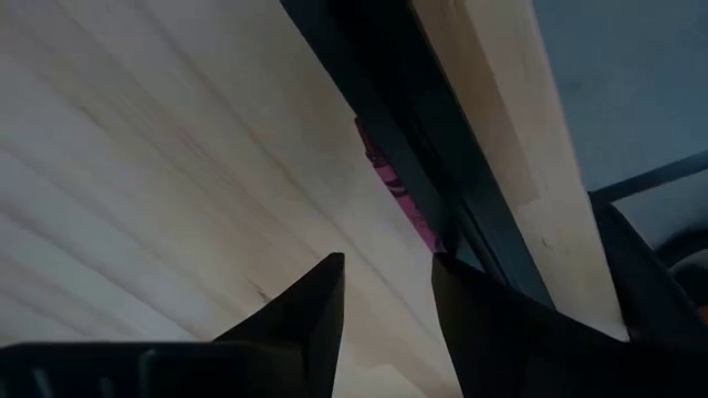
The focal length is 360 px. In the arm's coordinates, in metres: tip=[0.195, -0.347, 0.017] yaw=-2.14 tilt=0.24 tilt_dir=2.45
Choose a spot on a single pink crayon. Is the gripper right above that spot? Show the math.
Single pink crayon: at (401, 198)
Spot straight below the gripper: (390, 224)
Gap right in the picture ≈ 0.003 m
Gap up in the picture ≈ 0.012 m
Picture right, in the arm's axes = (cos(yaw), sin(yaw)) = (cos(-2.14), sin(-2.14)) = (-0.539, -0.842)
Picture up, in the arm's axes = (-sin(yaw), cos(yaw)) = (0.842, -0.539)
Move = gap right · picture right + gap up · picture up = 0.003 · (-0.539, -0.842) + 0.012 · (0.842, -0.539) = (0.008, -0.009) m
Target = tip + move = (0.195, -0.347) + (0.008, -0.009) = (0.203, -0.356) m
Length of the move = √(0.008² + (-0.009)²) = 0.012 m
Lined up (within 0.02 m)? 0.012 < 0.02, so yes
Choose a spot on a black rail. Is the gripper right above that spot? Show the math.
Black rail: at (444, 166)
Spot straight below the gripper: (390, 224)
Gap right in the picture ≈ 0.013 m
Gap up in the picture ≈ 0.031 m
Picture right, in the arm's axes = (cos(yaw), sin(yaw)) = (cos(-2.14), sin(-2.14)) = (-0.539, -0.842)
Picture up, in the arm's axes = (-sin(yaw), cos(yaw)) = (0.842, -0.539)
Move = gap right · picture right + gap up · picture up = 0.013 · (-0.539, -0.842) + 0.031 · (0.842, -0.539) = (0.019, -0.028) m
Target = tip + move = (0.195, -0.347) + (0.019, -0.028) = (0.214, -0.375) m
Length of the move = √(0.019² + (-0.028)²) = 0.034 m
Lined up (within 0.02 m)? 0.034 ≥ 0.02, so no
